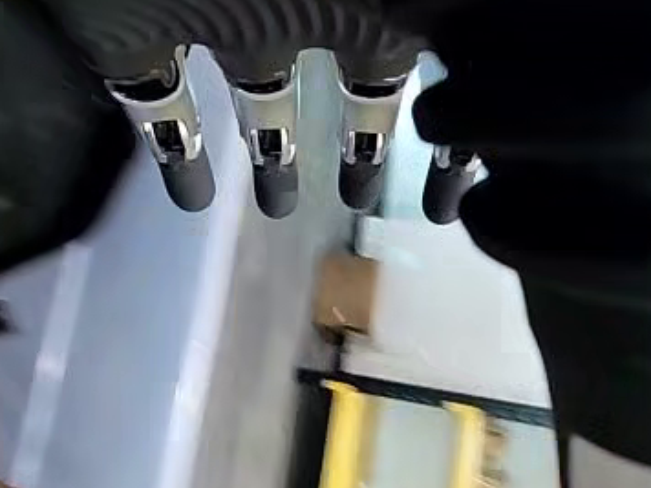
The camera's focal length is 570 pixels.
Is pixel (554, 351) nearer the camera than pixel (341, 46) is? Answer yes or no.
yes

